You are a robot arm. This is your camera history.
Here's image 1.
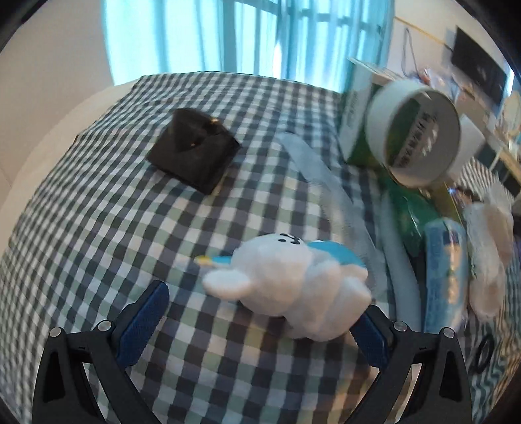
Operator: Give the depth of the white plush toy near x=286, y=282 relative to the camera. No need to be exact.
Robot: 0.07 meters
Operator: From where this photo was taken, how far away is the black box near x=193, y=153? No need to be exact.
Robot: 0.13 meters
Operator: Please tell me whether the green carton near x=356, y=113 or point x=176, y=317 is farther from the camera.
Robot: the green carton near x=356, y=113
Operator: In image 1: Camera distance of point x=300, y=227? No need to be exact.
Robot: 0.13 meters
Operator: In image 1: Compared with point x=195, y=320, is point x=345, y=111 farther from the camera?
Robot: yes
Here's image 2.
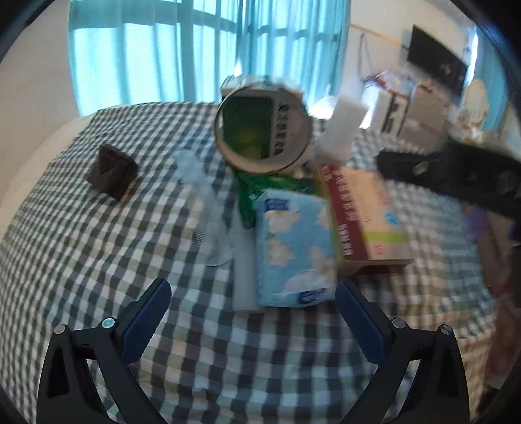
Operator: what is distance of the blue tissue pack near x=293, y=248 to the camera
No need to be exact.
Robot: 0.12 meters
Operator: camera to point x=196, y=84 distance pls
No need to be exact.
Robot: 1.01 meters
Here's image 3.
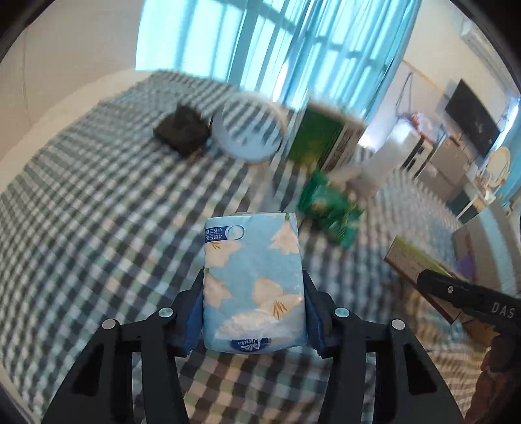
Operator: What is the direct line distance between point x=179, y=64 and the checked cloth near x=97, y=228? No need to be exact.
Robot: 0.78 meters
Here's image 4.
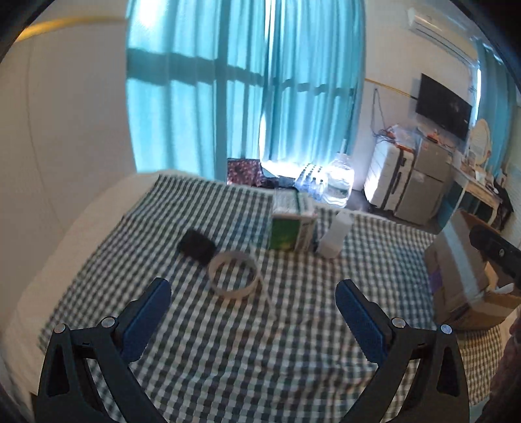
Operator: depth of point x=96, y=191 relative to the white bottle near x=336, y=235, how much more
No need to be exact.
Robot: 0.11 meters
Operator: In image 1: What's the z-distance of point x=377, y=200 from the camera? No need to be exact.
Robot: 0.15 meters
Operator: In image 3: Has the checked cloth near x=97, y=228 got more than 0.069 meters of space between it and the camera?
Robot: yes
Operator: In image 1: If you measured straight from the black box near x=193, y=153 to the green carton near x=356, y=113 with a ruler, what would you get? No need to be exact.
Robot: 0.13 meters
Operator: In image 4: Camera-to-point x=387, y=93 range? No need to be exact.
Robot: 1.21 meters
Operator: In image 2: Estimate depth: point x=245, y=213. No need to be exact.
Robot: 0.15 meters
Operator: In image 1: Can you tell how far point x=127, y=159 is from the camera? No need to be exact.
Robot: 0.17 meters
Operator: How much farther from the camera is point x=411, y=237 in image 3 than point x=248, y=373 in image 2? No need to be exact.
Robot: 0.13 meters
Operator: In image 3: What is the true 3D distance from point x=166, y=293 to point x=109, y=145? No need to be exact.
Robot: 0.21 meters
